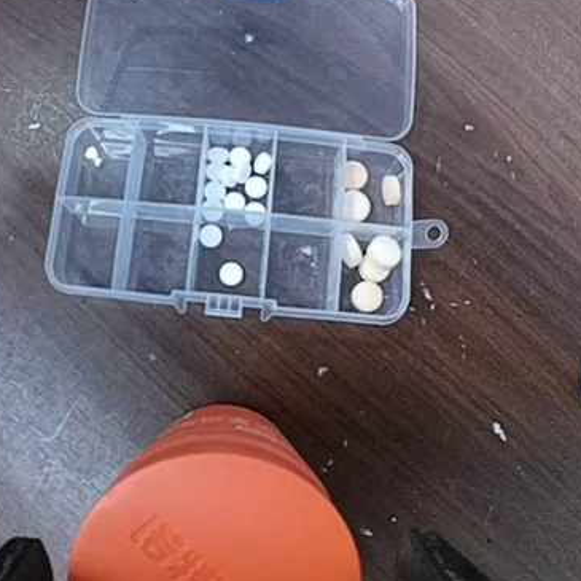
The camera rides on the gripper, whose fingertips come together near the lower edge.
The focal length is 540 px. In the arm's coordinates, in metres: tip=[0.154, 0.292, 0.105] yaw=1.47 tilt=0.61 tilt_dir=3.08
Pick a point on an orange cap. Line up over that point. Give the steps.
Orange cap: at (215, 557)
Going straight down, the gripper lands at: (223, 568)
Error right in the picture ≈ -0.001 m
Error up in the picture ≈ 0.006 m
Picture right, in the arm's axes = (cos(yaw), sin(yaw)) = (cos(1.47), sin(1.47)) = (0.101, 0.995)
Picture up, in the arm's axes = (-sin(yaw), cos(yaw)) = (-0.995, 0.101)
Move = error right · picture right + error up · picture up = -0.001 · (0.101, 0.995) + 0.006 · (-0.995, 0.101) = (-0.006, 0.000) m
Target = tip + move = (0.154, 0.292) + (-0.006, 0.000) = (0.148, 0.292) m
Distance to move = √((-0.006)² + 0.000²) = 0.006 m
Lined up to begin with (within 0.02 m)? 0.006 < 0.02, so yes
